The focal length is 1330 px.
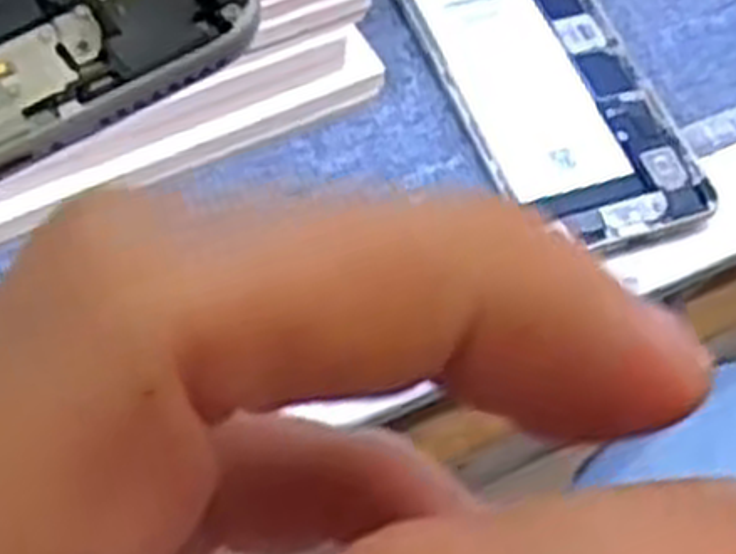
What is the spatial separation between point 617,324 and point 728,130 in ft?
1.480

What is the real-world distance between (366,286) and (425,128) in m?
0.424

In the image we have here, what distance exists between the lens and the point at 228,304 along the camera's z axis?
82 millimetres

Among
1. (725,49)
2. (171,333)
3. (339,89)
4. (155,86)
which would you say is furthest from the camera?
(725,49)

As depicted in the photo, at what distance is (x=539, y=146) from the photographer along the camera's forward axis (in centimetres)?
50.2

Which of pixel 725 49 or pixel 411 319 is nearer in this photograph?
pixel 411 319

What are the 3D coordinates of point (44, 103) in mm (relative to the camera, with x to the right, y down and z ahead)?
(-37, -20, 150)

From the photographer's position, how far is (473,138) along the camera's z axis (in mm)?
503

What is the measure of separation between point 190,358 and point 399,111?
17.04 inches

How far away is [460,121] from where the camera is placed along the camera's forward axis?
506 millimetres

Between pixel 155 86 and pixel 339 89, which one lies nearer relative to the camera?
pixel 155 86

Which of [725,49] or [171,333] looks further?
[725,49]

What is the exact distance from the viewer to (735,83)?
530 mm

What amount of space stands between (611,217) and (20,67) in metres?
0.356

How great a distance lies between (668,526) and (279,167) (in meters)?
0.415

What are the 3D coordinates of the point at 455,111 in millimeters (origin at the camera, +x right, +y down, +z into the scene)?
(33, -63, 508)

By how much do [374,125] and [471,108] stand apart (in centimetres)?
3.8

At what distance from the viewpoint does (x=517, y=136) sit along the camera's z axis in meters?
0.503

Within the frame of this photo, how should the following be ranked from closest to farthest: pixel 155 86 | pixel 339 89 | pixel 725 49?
pixel 155 86
pixel 339 89
pixel 725 49

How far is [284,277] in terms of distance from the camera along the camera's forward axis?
0.275 ft

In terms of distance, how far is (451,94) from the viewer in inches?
20.11

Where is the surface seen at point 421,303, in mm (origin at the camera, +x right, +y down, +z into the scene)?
(3, 2, 87)

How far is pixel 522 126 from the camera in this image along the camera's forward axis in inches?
19.89
